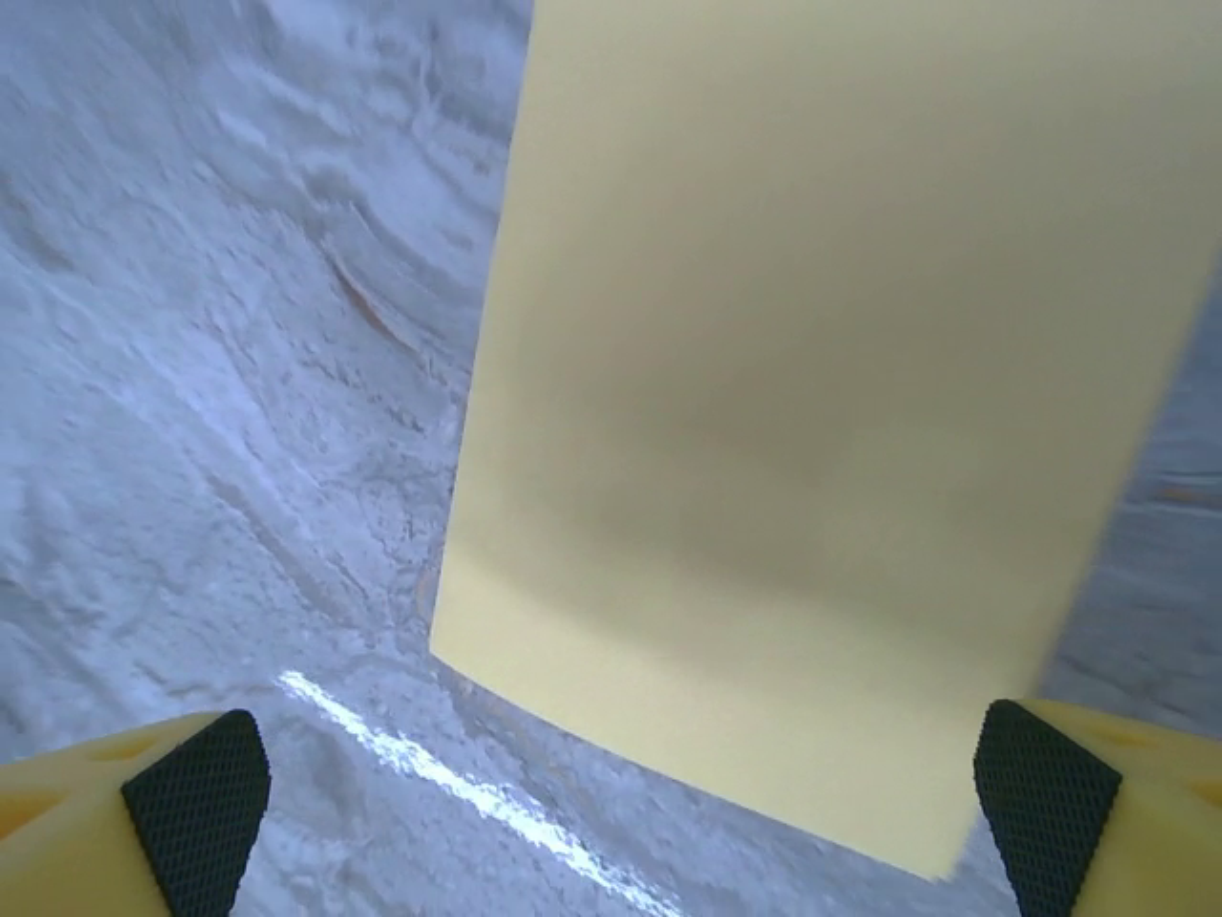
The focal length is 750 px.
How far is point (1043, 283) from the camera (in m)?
0.093
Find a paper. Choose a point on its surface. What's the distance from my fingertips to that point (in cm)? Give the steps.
Where the fingertips would meet: pixel (622, 741), depth ≈ 9.3 cm
Paper: pixel (850, 272), depth ≈ 10.2 cm
Ahead = object depth − fingertip depth = 10.2 − 9.3 = 0.9 cm
Right of the fingertips ≈ 3.2 cm
Down from the fingertips ≈ -6.1 cm
Distance = √(ahead² + right² + down²) = √(0.9² + 3.2² + (-6.1)²) = 6.9 cm
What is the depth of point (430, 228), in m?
0.128
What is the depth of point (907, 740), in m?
0.111
